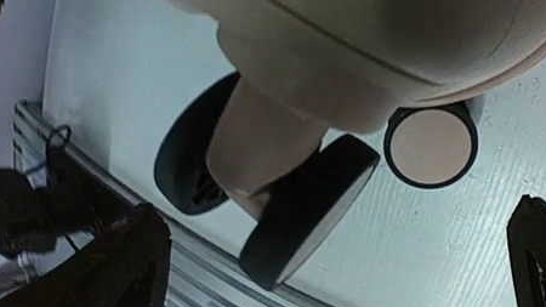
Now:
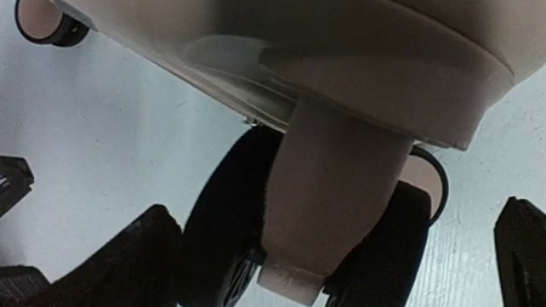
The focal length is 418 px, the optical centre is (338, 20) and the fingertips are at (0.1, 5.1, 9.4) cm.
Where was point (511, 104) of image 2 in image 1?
out of view
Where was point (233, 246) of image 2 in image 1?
[196, 160]
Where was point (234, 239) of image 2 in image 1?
[197, 154]
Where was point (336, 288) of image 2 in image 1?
[274, 203]
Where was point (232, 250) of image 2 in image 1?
[196, 162]
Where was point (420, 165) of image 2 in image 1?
[445, 122]
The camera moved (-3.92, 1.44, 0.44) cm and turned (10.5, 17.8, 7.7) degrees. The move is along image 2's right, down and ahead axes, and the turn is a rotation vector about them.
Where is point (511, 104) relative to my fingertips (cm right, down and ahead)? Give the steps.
In image 1: out of view, so can't triangulate
Depth: about 26.1 cm
Right of the camera: about 11.6 cm
Down from the camera: about 5.6 cm
From the fingertips = (right, down, depth) - fingertips = (11.6, 5.6, 26.1) - (0.1, 5.1, 9.4) = (11.5, 0.5, 16.7) cm
Between the fingers? no
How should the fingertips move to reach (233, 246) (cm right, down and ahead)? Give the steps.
In image 1: (196, 160)
Lens distortion: large, but it mostly cancels out here
Corrected for the turn = (196, 160) rotated by (-10.5, -17.8, -7.7) degrees = (37, 322)
Parallax in x = 37 - 233 = -196 px
Pixels from centre = 37 - 338 = -301 px
Depth = (focal length * move right - pixels from centre * move ahead) / parallax = (418 * (-3.92) - (-301) * 0.44) / (-196) = (-1638.56 - (-132.44)) / (-196) = -1506.12 / (-196) = 7.7 cm
Right of the camera: about -2.2 cm
Down from the camera: about 4.7 cm
From the fingertips = (right, down, depth) - fingertips = (-2.2, 4.7, 7.7) - (0.1, 5.1, 9.4) = (-2.3, -0.4, -1.7) cm
Between the fingers? maybe
